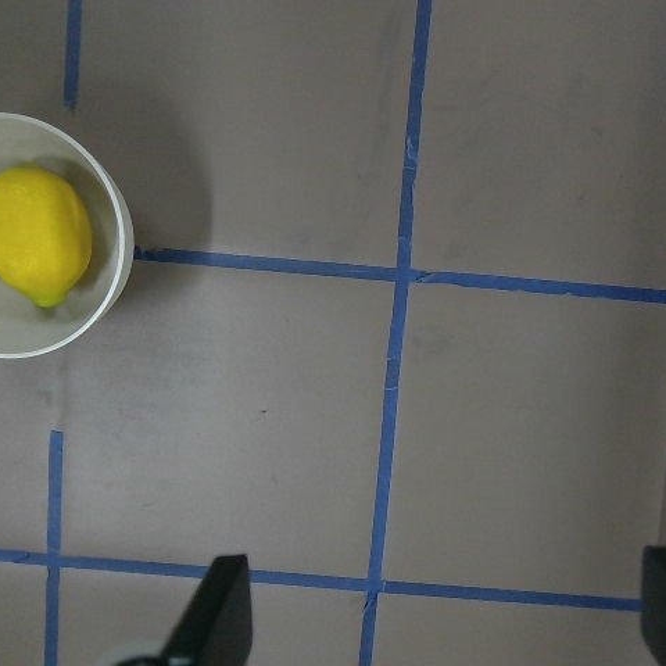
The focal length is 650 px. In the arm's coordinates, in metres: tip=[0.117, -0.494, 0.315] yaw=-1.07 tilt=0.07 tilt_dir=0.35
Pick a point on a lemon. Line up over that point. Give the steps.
Lemon: pixel (35, 232)
Going straight down, the gripper lands at: (407, 390)
Gap right in the picture ≈ -0.235 m
Gap up in the picture ≈ 0.116 m
Picture right, in the arm's axes = (cos(yaw), sin(yaw)) = (cos(-1.07), sin(-1.07)) = (0.480, -0.877)
Picture up, in the arm's axes = (-sin(yaw), cos(yaw)) = (0.877, 0.480)
Move = gap right * picture right + gap up * picture up = -0.235 * (0.480, -0.877) + 0.116 * (0.877, 0.480) = (-0.011, 0.262) m
Goal = tip + move = (0.117, -0.494) + (-0.011, 0.262) = (0.106, -0.232) m
Distance to move = sqrt((-0.011)^2 + 0.262^2) = 0.262 m
Lined up to begin with (within 0.02 m)? 0.262 >= 0.02, so no
